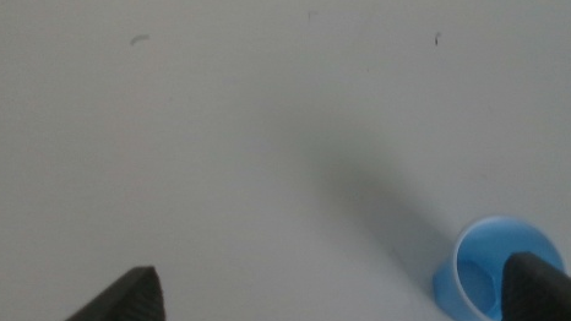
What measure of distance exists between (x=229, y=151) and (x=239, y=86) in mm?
60

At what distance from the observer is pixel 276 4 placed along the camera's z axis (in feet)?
1.639

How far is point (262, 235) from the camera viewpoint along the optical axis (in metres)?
0.404

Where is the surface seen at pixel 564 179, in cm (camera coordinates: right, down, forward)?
(22.7, 1.6, 44.2)

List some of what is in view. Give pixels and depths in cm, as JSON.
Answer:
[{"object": "cup", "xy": [490, 279], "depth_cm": 38.7}]

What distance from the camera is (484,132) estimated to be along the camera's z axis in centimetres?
45.5

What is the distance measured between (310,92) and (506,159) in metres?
0.170

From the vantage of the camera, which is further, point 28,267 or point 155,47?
point 155,47

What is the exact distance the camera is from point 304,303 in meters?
0.385

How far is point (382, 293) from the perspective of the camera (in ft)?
1.283

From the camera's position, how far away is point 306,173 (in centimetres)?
42.8

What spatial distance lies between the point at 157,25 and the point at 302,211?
20.7cm

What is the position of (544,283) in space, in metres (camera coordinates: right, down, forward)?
(0.046, 0.022, 0.097)

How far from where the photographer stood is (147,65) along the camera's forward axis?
0.462 meters

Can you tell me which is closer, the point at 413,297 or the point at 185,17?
the point at 413,297

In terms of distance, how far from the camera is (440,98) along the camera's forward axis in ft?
1.530

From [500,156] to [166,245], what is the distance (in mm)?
272
